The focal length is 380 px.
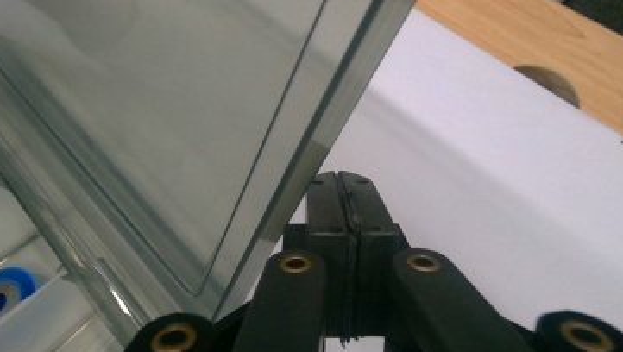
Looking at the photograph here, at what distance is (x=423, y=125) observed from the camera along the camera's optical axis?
0.198 m

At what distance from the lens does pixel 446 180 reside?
184 millimetres

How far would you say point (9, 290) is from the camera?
14.7 centimetres

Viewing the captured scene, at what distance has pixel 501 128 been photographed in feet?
0.648

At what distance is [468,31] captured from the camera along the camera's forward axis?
25.3 centimetres

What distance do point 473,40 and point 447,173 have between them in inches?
4.60

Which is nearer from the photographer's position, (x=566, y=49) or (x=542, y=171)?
(x=542, y=171)

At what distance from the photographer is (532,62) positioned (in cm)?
24.3

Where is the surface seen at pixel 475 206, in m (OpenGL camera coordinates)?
(0.077, -0.014, -0.178)

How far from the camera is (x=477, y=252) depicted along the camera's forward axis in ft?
0.552

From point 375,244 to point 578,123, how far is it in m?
0.182

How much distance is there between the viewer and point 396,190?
0.181m

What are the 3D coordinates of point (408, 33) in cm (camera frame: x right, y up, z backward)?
(5.8, 8.5, -22.6)

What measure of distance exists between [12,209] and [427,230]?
0.193m

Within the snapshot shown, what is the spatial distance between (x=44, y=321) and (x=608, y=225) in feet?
0.779

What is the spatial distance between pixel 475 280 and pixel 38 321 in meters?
0.168

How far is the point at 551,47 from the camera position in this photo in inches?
9.79

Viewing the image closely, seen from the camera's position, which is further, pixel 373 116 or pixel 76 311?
pixel 373 116

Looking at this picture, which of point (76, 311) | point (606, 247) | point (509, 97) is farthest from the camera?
point (509, 97)

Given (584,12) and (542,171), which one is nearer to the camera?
(542,171)

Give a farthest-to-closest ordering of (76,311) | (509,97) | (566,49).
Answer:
1. (566,49)
2. (509,97)
3. (76,311)

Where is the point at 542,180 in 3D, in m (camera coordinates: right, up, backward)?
(0.113, -0.002, -0.185)
